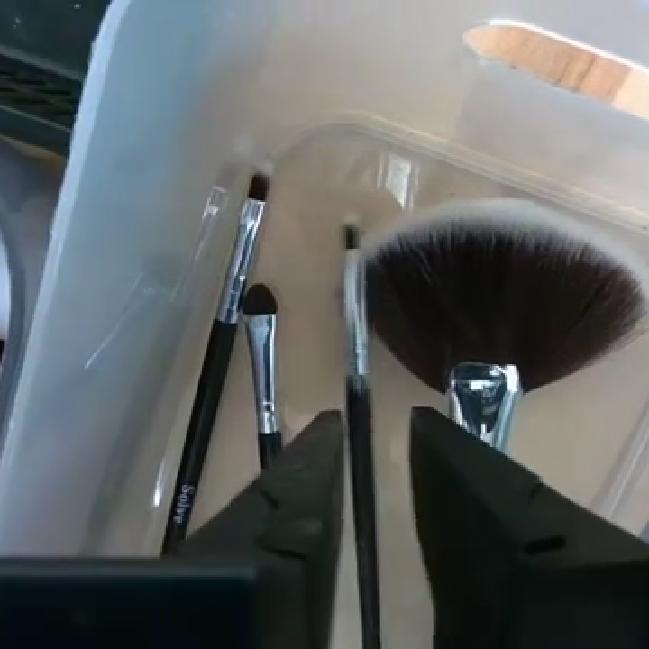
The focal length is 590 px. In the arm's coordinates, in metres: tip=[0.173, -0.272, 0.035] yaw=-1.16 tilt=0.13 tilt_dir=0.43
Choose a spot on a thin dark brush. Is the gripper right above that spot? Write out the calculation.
Thin dark brush: at (356, 390)
Going straight down, the gripper lands at: (363, 370)
Offset right in the image: about -0.002 m
Offset up in the image: about -0.005 m
Image right, in the arm's axes = (cos(yaw), sin(yaw)) = (cos(-1.16), sin(-1.16)) = (0.399, -0.917)
Image up, in the arm's axes = (-sin(yaw), cos(yaw)) = (0.917, 0.399)
Move = offset right * image right + offset up * image up = -0.002 * (0.399, -0.917) + (-0.005) * (0.917, 0.399) = (-0.005, 0.000) m
Goal = tip + move = (0.173, -0.272) + (-0.005, 0.000) = (0.168, -0.272) m
Distance to move = sqrt((-0.005)^2 + 0.000^2) = 0.005 m
Lined up (within 0.02 m)? 0.005 < 0.02, so yes
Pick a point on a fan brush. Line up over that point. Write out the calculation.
Fan brush: at (507, 309)
Going straight down, the gripper lands at: (363, 370)
Offset right in the image: about 0.031 m
Offset up in the image: about 0.019 m
Image right, in the arm's axes = (cos(yaw), sin(yaw)) = (cos(-1.16), sin(-1.16)) = (0.399, -0.917)
Image up, in the arm's axes = (-sin(yaw), cos(yaw)) = (0.917, 0.399)
Move = offset right * image right + offset up * image up = 0.031 * (0.399, -0.917) + 0.019 * (0.917, 0.399) = (0.030, -0.021) m
Goal = tip + move = (0.173, -0.272) + (0.030, -0.021) = (0.203, -0.293) m
Distance to move = sqrt(0.030^2 + (-0.021)^2) = 0.037 m
Lined up before the move (within 0.02 m)? 0.037 >= 0.02, so no
